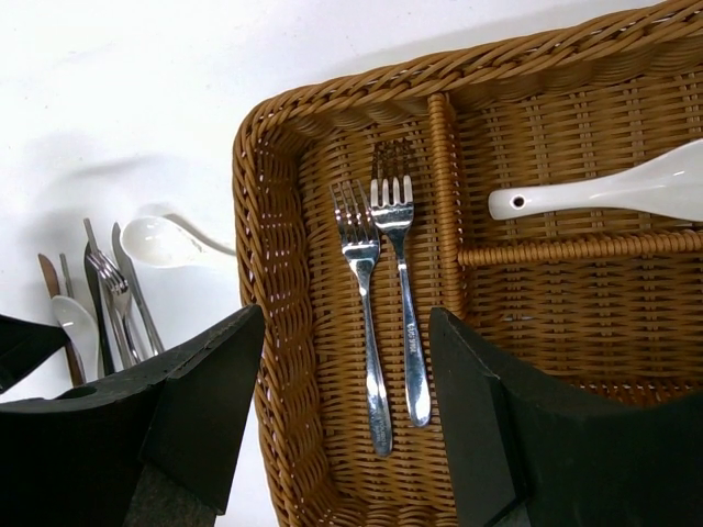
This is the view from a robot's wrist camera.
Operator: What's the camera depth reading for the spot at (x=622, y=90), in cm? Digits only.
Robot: 23.6
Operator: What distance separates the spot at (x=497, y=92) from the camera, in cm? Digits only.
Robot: 23.5
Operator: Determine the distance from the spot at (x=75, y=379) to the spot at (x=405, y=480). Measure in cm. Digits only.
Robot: 32.6
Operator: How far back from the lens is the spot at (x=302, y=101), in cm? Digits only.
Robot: 24.3
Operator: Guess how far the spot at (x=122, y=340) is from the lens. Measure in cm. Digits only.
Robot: 38.6
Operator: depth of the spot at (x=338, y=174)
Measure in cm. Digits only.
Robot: 29.3
